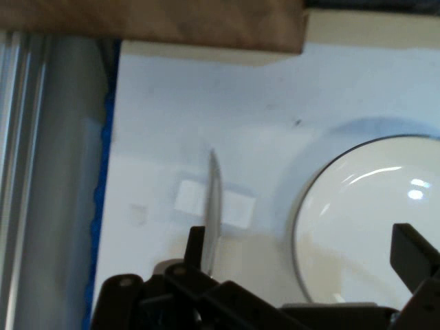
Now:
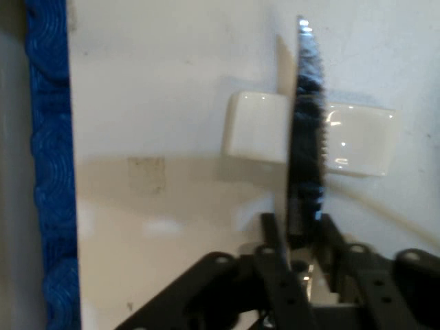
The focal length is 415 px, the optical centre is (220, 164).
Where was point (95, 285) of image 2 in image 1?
[103, 269]
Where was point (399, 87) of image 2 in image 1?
[263, 185]
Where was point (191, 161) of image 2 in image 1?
[159, 210]
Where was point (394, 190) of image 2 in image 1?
[257, 238]
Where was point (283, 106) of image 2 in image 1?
[205, 189]
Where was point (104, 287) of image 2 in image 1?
[108, 271]
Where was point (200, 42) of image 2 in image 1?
[171, 152]
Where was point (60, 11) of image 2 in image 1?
hidden
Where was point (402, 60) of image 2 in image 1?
[265, 172]
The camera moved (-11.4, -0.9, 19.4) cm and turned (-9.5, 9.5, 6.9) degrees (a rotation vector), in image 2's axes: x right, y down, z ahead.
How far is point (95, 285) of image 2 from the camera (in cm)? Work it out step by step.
Same point in image 1: (103, 269)
Lens distortion: small
With the camera's turn undone = (103, 269) rotated by (9.5, -9.5, -6.9) degrees = (40, 220)
Disparity in y = 220 - 285 = -65 px
Pixels from centre = 220 - 164 = 56 px
Depth = (focal length * move down - pixels from centre * move ahead) / disparity = (415 * (-0.9) - 56 * 19.4) / (-65) = (-373.5 - 1086.4) / (-65) = -1459.9 / (-65) = 22.5 cm
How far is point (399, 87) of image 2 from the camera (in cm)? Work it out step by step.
Same point in image 1: (263, 185)
Lens distortion: small
With the camera's turn undone = (263, 185) rotated by (9.5, -9.5, -6.9) degrees = (192, 115)
Disparity in x = 192 - 399 = -207 px
Pixels from centre = 192 - 220 = -28 px
Depth = (focal length * move right - pixels from centre * move ahead) / disparity = (415 * (-11.4) - (-28) * 19.4) / (-207) = (-4731 - (-543.2)) / (-207) = -4187.8 / (-207) = 20.2 cm
